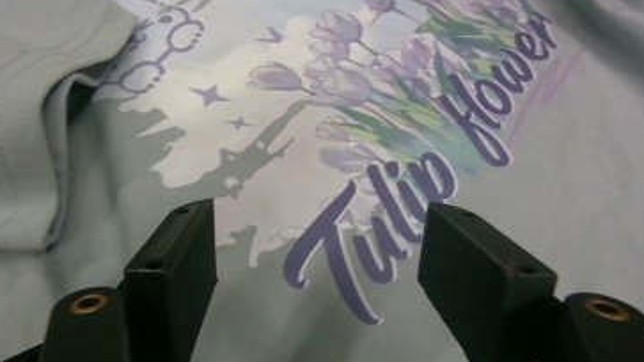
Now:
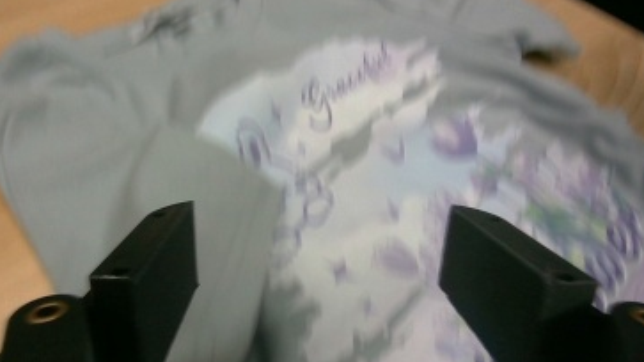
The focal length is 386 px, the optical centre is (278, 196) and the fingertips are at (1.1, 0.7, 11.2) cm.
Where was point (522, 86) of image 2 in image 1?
out of view
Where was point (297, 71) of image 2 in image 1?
out of view
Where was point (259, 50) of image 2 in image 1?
out of view
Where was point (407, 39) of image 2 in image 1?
out of view
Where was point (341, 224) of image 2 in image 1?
[212, 48]
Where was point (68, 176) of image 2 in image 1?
out of view
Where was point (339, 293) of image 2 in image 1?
[207, 114]
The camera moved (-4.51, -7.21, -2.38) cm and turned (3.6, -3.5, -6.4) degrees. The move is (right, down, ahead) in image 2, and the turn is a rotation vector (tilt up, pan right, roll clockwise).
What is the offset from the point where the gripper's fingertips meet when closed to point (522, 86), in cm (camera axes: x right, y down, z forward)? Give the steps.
Same point in image 1: out of view, so can't triangulate
Estimated depth ~ 25.4 cm
Right of the camera ~ 16.3 cm
Down from the camera ~ -7.4 cm
From the fingertips = (right, down, depth) - fingertips = (16.3, -7.4, 25.4) - (1.1, 0.7, 11.2) = (15.2, -8.1, 14.2) cm
If I closed now, would that point be between the fingertips? no
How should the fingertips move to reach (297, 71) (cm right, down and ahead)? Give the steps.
Same point in image 1: out of view, so can't triangulate
Estimated depth ~ 23.7 cm
Right of the camera = (x - centre x) * depth / focal length = (297 - 278) * 23.7 / 386 = 1.2 cm
Down from the camera = (y - centre y) * depth / focal length = (71 - 196) * 23.7 / 386 = -7.7 cm
From the fingertips = (right, down, depth) - fingertips = (1.2, -7.7, 23.7) - (1.1, 0.7, 11.2) = (0.1, -8.4, 12.5) cm
If I closed now, would that point be between the fingertips? no
